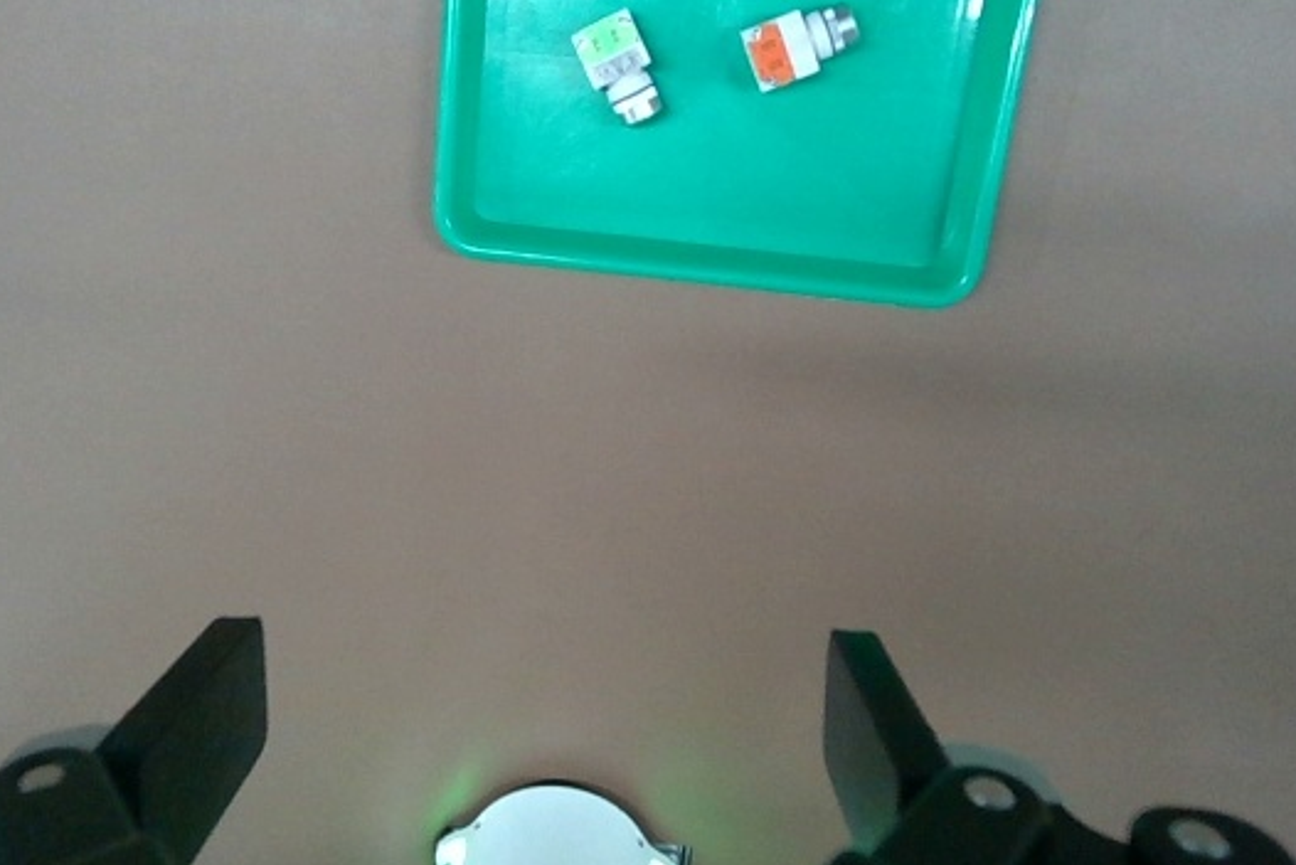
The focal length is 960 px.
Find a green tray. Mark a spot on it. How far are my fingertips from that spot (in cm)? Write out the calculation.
Where the fingertips would meet: pixel (546, 684), depth ≈ 16.4 cm
Green tray: pixel (735, 269), depth ≈ 59.1 cm
Forward = object depth - fingertip depth = 59.1 - 16.4 = 42.7 cm
Right of the fingertips ≈ 9.0 cm
Down from the fingertips ≈ -9.5 cm
Distance = √(forward² + right² + down²) = √(42.7² + 9.0² + (-9.5)²) = 44.7 cm
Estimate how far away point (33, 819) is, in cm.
9.7
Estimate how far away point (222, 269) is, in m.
0.629
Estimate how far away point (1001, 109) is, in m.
0.554
